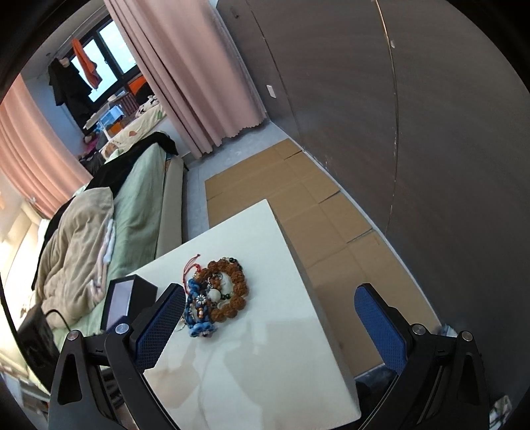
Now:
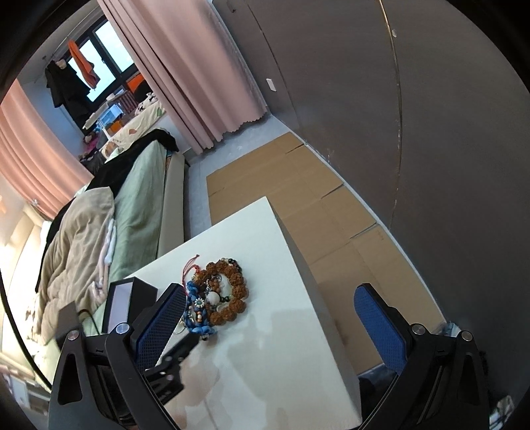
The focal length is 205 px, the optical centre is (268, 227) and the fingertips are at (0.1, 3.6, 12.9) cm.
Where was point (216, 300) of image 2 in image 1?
[217, 297]
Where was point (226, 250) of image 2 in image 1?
[226, 250]
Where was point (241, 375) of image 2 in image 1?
[241, 372]
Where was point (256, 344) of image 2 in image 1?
[257, 342]
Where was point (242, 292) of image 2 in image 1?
[243, 289]
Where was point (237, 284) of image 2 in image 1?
[238, 282]
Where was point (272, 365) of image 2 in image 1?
[272, 361]
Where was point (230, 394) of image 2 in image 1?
[229, 390]
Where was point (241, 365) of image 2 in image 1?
[240, 363]
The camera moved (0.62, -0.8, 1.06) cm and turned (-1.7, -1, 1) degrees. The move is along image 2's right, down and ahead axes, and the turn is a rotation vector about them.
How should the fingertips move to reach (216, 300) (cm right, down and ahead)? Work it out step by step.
Match in image 1: (217, 297)
Lens distortion: small
Without the rotation = (217, 297) rotated by (1.7, 1, -1) degrees = (222, 291)
Parallax in y = 291 - 300 = -9 px, too small to triangulate
Estimated depth ≈ 25.5 cm
Right of the camera ≈ -6.9 cm
Down from the camera ≈ 9.7 cm
Offset = (right, down, depth) - fingertips = (-6.9, 9.7, 25.5) - (0.1, 3.6, 12.9) = (-7.0, 6.1, 12.6) cm
Between the fingers? no
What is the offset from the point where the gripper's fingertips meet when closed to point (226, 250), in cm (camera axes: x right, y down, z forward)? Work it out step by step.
Match in image 1: (226, 250)
Lens distortion: small
Without the rotation = (226, 250) rotated by (1.7, 1, -1) degrees = (230, 244)
Parallax in y = 244 - 250 = -6 px, too small to triangulate
Estimated depth ≈ 32.2 cm
Right of the camera = (x - centre x) · depth / focal length = (226 - 268) · 32.2 / 205 = -6.6 cm
Down from the camera = (y - centre y) · depth / focal length = (250 - 227) · 32.2 / 205 = 3.6 cm
Offset = (right, down, depth) - fingertips = (-6.6, 3.6, 32.2) - (0.1, 3.6, 12.9) = (-6.7, 0.0, 19.3) cm
Between the fingers? no
